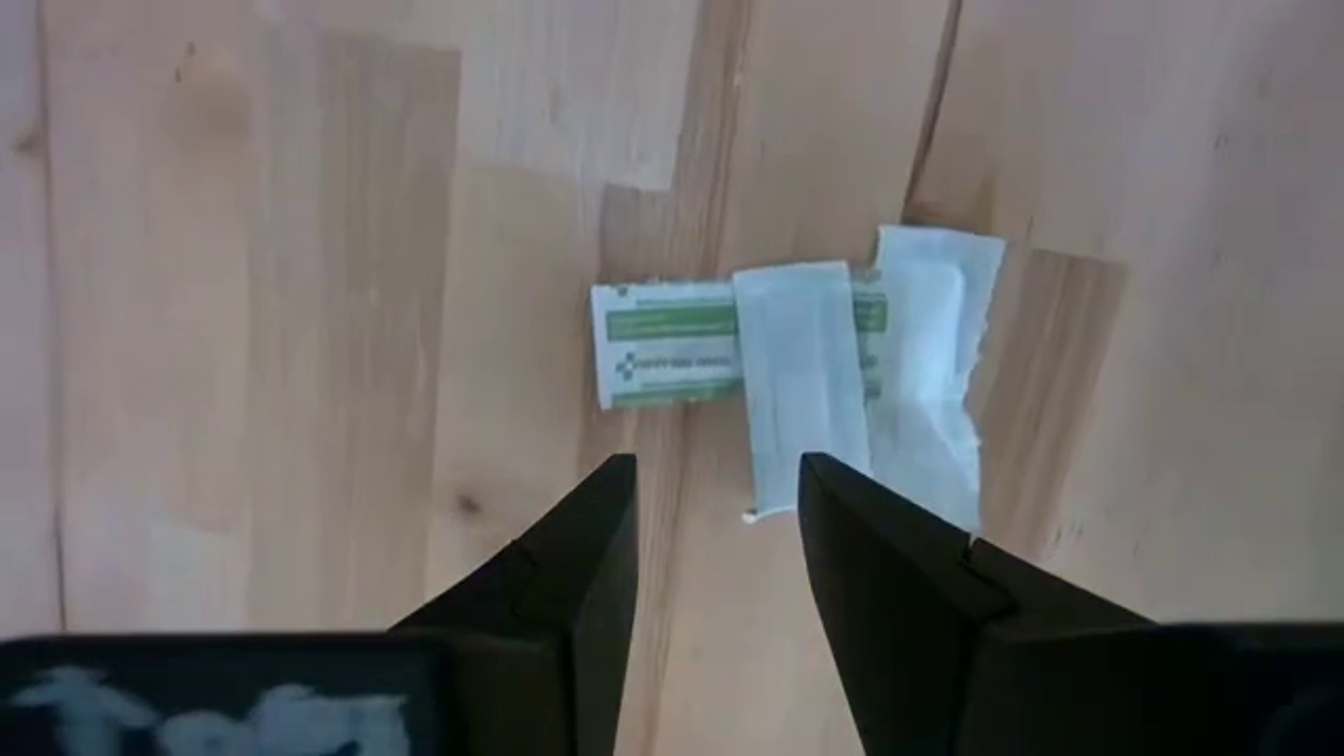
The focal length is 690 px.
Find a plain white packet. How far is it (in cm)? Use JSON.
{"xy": [794, 297], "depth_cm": 13.0}
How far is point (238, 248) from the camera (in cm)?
14.5
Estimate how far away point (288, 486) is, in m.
0.157
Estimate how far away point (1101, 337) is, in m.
0.131
